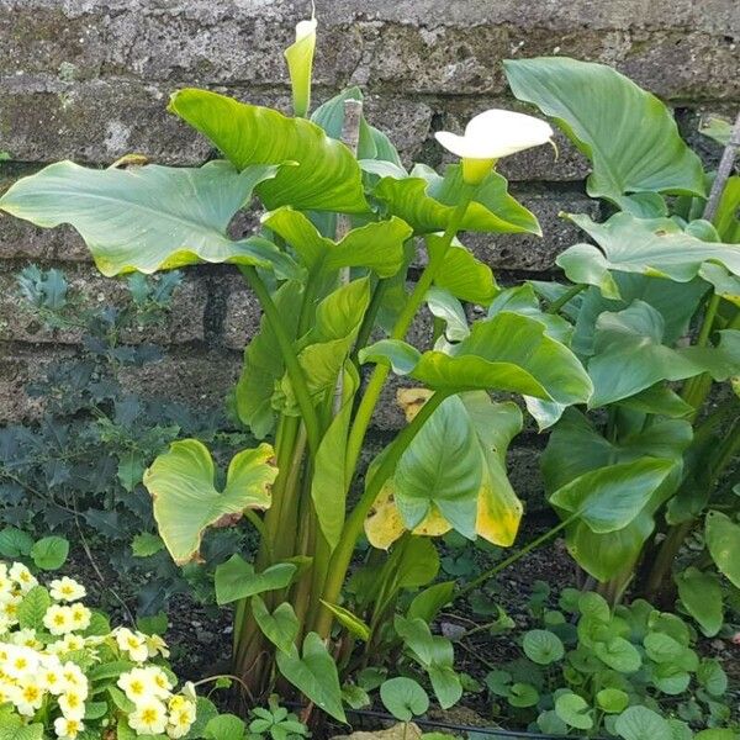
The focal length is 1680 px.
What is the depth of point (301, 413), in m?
2.469
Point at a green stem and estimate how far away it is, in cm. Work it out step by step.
Location: (402, 329)
Opposite edges: (345, 468), (469, 186)
Size in pixels = √((469 − 345)² + (468 − 186)²) = 308 px
True size ≈ 44.9 cm
Depth = focal length × true size ÷ size in pixels = 1680 × 44.9 ÷ 308 = 244.9 cm
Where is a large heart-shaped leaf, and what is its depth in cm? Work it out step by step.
Location: (493, 360)
Opposite edges: (360, 353), (582, 368)
Size in pixels = √((582 − 360)² + (368 − 353)²) = 223 px
True size ≈ 30.0 cm
Depth = focal length × true size ÷ size in pixels = 1680 × 30.0 ÷ 223 = 226.0 cm
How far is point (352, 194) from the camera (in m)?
2.323
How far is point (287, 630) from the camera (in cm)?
249.4
